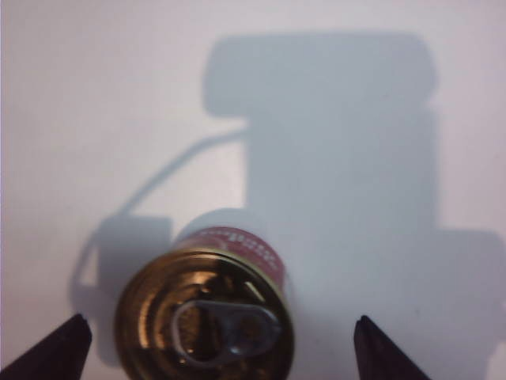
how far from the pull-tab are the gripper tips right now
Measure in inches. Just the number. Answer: 0.7
